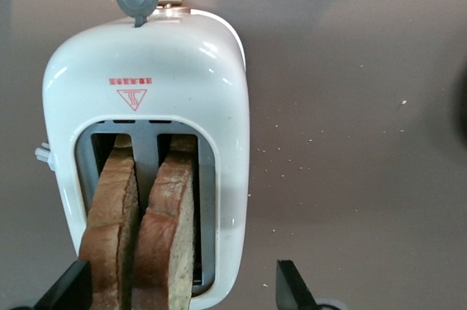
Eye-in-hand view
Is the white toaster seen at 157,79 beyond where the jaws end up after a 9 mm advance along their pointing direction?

Yes

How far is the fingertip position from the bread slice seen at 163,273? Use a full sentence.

From the fingertips, the distance to the bread slice seen at 163,273 comes to 1.5 cm.

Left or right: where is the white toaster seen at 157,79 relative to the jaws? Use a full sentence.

Horizontally, the white toaster seen at 157,79 is offset from the gripper to the left.

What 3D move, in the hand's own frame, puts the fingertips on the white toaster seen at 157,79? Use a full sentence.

Using the gripper's own axes, the move from the fingertips to the white toaster seen at 157,79 is 1.6 cm left, 9.8 cm up and 2.1 cm forward.

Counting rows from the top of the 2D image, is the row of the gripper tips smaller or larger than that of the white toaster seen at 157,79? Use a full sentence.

The row number is larger for the gripper tips.

